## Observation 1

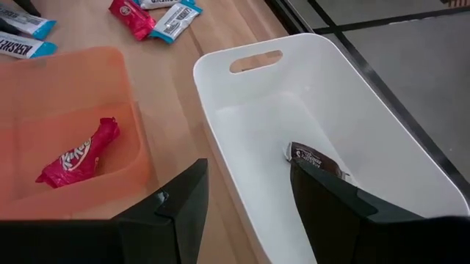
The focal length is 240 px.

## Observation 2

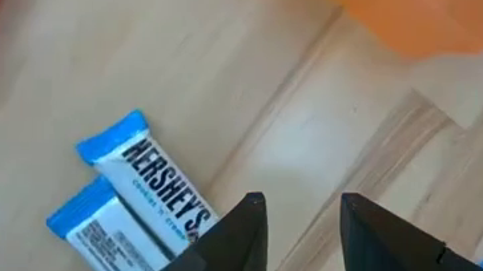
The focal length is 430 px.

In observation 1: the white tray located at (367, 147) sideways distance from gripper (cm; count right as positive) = +11.2
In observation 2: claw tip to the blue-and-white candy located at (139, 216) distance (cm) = 12.0
